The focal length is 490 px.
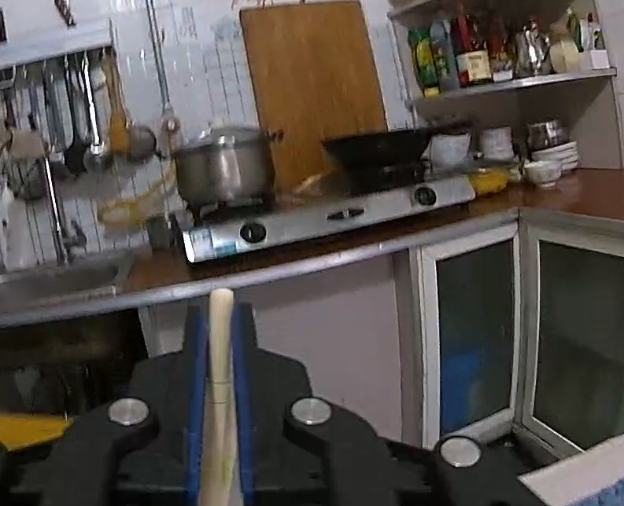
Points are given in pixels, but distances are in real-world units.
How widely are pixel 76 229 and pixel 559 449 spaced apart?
1.46 meters

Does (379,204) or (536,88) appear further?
(536,88)

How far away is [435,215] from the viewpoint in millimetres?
1147

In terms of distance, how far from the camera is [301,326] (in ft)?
3.52

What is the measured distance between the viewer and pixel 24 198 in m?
1.26

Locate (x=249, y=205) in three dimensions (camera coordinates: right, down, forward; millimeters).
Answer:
(-149, -113, 1139)

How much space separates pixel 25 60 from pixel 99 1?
0.32m

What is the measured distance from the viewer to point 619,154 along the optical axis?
1.34m

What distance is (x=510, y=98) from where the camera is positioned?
5.600 ft

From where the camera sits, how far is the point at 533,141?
60.24 inches

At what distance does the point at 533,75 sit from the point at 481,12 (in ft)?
1.05

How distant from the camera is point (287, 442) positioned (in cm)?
7.9

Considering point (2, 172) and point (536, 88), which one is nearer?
point (2, 172)

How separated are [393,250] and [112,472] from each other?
0.99 meters

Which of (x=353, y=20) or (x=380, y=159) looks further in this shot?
(x=353, y=20)

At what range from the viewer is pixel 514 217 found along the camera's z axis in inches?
44.38

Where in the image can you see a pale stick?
[219, 382]

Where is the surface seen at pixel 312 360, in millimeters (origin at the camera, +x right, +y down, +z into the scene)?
(5, 247, 1102)
